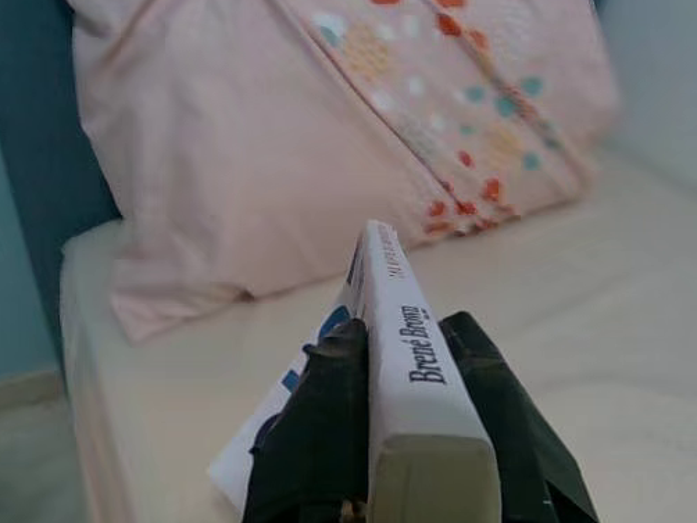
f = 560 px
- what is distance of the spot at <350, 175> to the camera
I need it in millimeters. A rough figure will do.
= 545
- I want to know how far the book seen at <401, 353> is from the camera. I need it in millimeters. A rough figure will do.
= 77
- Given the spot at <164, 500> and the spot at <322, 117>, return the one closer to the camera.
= spot at <164, 500>
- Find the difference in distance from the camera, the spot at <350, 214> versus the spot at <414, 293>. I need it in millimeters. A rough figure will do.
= 450
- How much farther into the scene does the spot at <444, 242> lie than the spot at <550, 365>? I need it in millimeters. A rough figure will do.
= 152
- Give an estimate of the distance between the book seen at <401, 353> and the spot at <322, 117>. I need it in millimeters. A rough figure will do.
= 472
